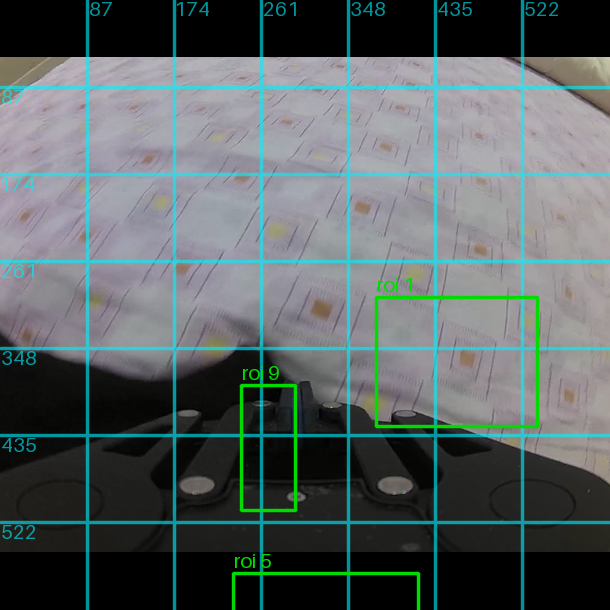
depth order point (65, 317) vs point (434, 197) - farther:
Point (434, 197)
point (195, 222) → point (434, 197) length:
149 mm
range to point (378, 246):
172 mm
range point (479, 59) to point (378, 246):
412 mm
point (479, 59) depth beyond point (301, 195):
125 mm
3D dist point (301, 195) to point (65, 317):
163 mm
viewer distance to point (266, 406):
94 mm
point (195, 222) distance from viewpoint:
184 mm
